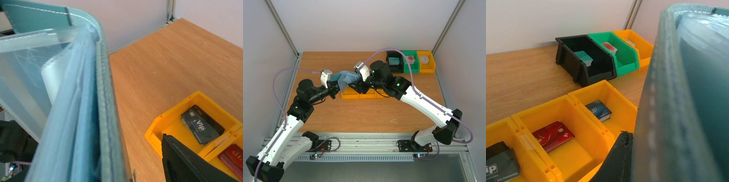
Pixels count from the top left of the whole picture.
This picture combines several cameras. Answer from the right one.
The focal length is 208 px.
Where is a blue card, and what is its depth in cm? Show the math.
Position in the image: (599, 110)
Edge pixels: (592, 102), (608, 118)
Size in the image = sqrt((608 - 592)^2 + (118 - 102)^2) = 23 px
Physical size ≈ 5.9 cm
Depth = focal length * physical size / size in the image = 208 * 5.9 / 23 = 53.4 cm
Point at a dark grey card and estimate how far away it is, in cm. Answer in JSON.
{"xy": [491, 172], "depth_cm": 32.0}
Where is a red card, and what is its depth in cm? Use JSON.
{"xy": [551, 135], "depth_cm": 43.2}
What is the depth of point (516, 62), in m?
0.58
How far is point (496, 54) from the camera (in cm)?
58.4
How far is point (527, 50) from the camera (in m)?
0.65
